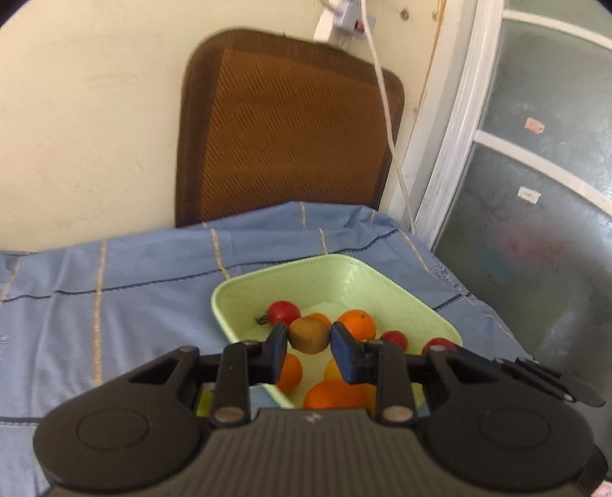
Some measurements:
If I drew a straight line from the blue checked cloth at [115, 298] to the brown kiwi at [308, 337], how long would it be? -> approx. 9.2 inches
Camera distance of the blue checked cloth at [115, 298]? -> approx. 9.8 inches
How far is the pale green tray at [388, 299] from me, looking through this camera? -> approx. 11.2 inches
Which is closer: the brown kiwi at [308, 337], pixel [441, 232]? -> the brown kiwi at [308, 337]
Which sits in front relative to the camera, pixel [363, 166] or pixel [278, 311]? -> pixel [278, 311]
